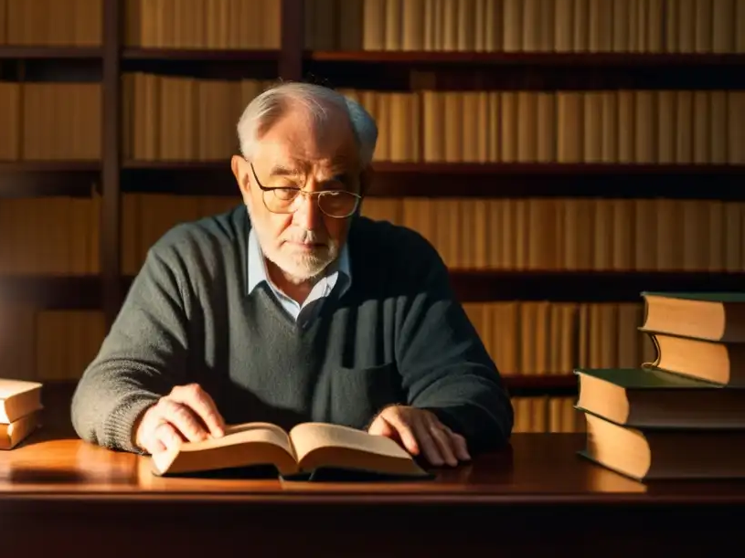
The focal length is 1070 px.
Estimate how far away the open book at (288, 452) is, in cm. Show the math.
Edges: (152, 458), (412, 456)
True size ~ 30.4 cm
Apparent size = sqrt((412 - 152)**2 + (458 - 456)**2) = 260 px
Depth = focal length * true size / apparent size = 1070 * 30.4 / 260 = 125.1 cm
